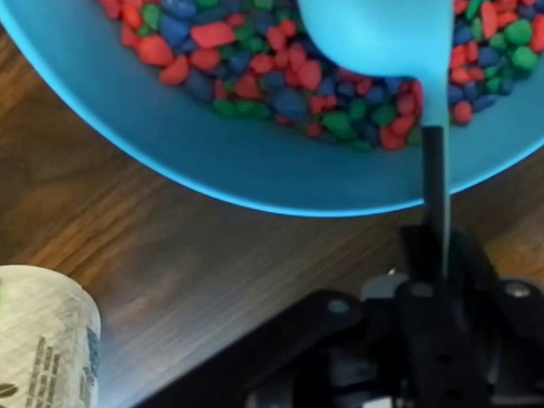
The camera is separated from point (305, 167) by 17.7 cm.
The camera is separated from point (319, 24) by 14.4 cm.
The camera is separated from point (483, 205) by 26.5 cm.
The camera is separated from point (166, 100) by 16.6 cm.
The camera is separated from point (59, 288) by 24.5 cm.
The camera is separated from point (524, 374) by 10.3 cm.
